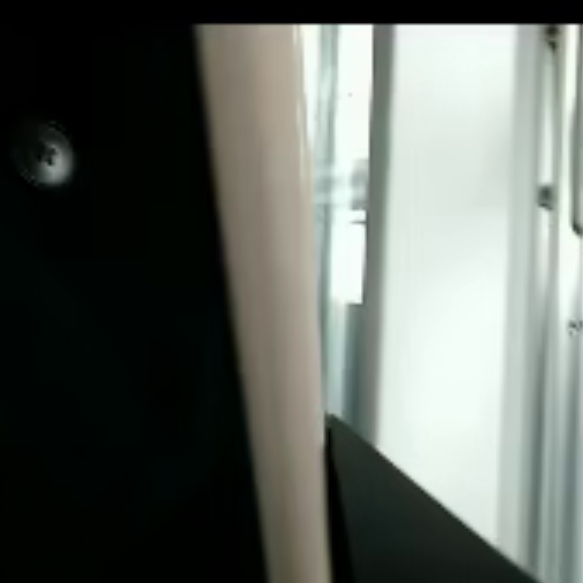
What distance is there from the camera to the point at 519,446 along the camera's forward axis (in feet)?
1.140

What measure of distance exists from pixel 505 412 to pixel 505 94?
0.132 m

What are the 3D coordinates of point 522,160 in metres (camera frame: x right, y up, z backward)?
(0.097, 0.055, -0.350)

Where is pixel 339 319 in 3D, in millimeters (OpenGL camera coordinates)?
(18, -10, -312)

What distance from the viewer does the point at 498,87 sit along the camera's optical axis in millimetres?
345

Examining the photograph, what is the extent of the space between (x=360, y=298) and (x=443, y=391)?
0.175 ft

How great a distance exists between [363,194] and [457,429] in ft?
0.335

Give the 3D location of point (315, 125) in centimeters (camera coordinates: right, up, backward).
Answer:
(0.9, 6.1, -30.6)

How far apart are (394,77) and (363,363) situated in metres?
0.111

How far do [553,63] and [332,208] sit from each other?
12.5 cm

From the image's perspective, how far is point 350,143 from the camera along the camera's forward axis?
1.029 feet

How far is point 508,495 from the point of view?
345mm

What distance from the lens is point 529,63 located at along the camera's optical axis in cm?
35.1

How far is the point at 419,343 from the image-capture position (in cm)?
32.7

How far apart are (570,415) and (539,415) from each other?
0.016 m

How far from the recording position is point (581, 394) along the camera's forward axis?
14.04 inches

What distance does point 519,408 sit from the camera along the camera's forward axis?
0.348m

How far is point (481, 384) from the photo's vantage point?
1.114 feet
